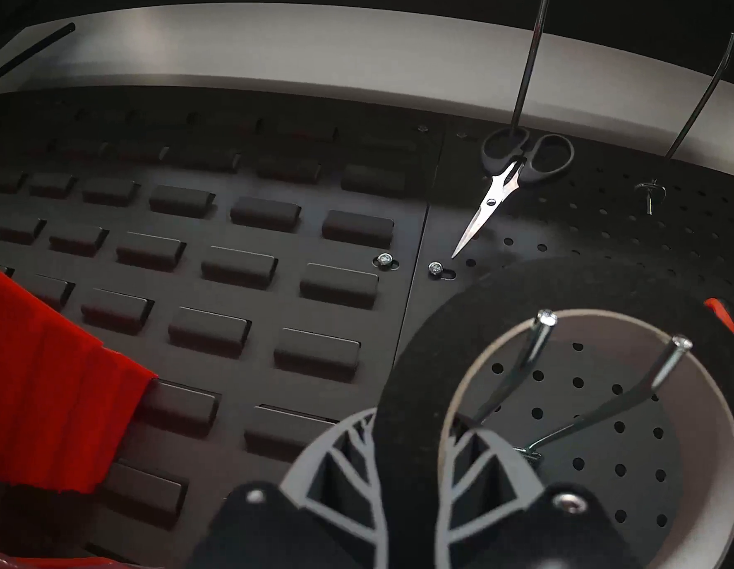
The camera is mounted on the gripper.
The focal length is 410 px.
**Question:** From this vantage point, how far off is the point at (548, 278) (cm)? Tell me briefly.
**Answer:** Close to 10.1 cm.

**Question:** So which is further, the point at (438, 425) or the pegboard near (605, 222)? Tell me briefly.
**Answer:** The pegboard near (605, 222) is more distant.

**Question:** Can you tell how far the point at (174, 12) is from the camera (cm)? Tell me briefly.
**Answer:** Depth: 79.0 cm.

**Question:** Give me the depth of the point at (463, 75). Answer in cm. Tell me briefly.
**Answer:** Roughly 60.5 cm.

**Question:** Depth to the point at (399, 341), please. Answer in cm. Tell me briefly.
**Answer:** I'd estimate 25.1 cm.

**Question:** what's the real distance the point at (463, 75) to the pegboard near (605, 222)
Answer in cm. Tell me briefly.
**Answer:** They're about 41.7 cm apart.

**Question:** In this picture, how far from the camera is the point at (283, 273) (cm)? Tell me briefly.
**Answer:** Estimated at 28.3 cm.

